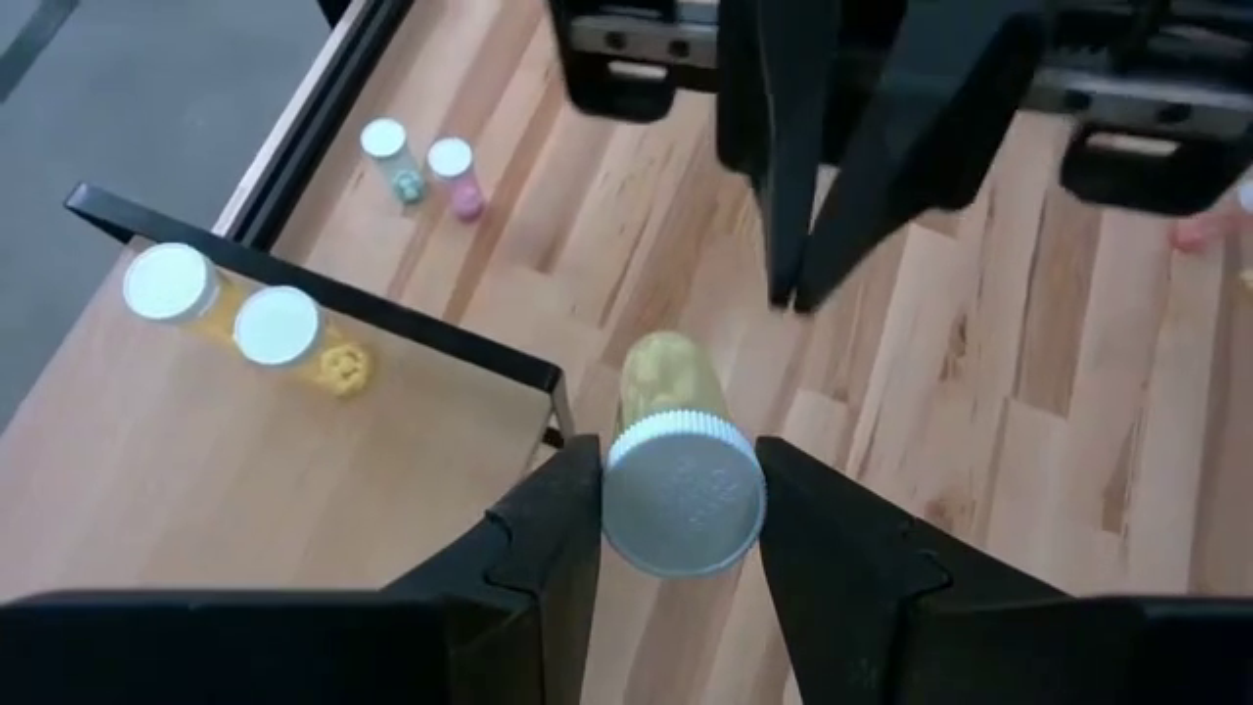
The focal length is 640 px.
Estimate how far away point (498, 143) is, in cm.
45.5
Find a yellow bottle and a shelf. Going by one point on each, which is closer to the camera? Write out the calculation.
Yellow bottle: pixel (672, 441), depth ≈ 9.7 cm
Shelf: pixel (216, 470), depth ≈ 24.9 cm
Depths: 9.7 < 24.9
Closer to the camera: yellow bottle
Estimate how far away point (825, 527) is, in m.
0.075
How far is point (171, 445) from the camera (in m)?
0.251
